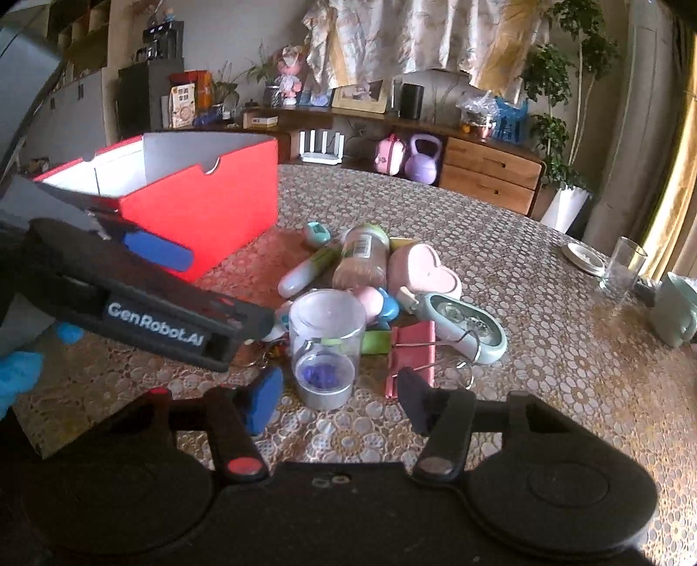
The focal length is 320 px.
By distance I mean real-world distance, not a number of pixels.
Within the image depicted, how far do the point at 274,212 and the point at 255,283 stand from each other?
133mm

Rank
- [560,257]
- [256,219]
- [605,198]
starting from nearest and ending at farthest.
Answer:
[256,219] < [560,257] < [605,198]

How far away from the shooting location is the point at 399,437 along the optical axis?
183mm

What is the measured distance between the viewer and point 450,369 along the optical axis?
229mm

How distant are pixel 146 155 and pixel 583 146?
1884 millimetres

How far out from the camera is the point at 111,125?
6.508ft

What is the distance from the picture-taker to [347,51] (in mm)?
1452

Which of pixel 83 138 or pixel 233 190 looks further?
pixel 83 138

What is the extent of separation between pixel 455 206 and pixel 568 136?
1.410 meters

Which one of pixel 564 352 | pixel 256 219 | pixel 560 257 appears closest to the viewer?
pixel 564 352

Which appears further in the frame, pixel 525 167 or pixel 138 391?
pixel 525 167

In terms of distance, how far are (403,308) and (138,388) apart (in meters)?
0.204

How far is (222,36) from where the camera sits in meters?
1.630

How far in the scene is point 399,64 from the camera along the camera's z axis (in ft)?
4.513

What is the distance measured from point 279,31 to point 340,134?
2.814 feet

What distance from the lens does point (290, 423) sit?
18.4cm

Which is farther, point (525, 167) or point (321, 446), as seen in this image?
point (525, 167)

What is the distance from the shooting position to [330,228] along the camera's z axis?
1.287 feet

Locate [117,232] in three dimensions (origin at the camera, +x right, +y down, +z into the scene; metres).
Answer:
(-0.135, -0.038, 0.159)

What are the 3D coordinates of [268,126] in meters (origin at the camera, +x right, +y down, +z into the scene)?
(-0.430, -1.005, 1.699)

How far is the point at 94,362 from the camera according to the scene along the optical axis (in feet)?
0.640

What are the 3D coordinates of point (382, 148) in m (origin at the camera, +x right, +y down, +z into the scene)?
(0.208, -0.760, 1.546)

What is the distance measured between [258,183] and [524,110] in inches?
68.63
